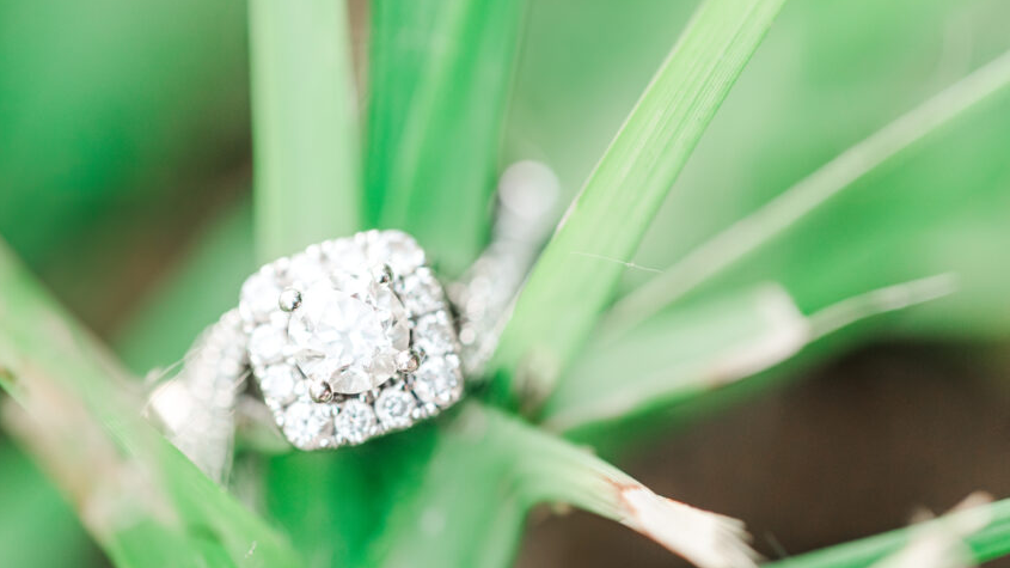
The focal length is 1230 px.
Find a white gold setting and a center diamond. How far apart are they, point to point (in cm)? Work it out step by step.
White gold setting: pixel (353, 335), depth ≈ 5.6 cm
Center diamond: pixel (349, 333), depth ≈ 5.6 cm
Difference in the image plane ≈ 0.0 cm
Depth difference = 5.6 - 5.6 = 0.0 cm
Total distance = √(difference in the image plane² + depth difference²) = √(0.0² + 0.0²) = 0.0 cm
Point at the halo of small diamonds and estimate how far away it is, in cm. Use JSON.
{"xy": [361, 346], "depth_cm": 5.5}
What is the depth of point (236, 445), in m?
0.06
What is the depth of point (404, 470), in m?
0.05
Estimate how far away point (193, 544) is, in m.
0.04
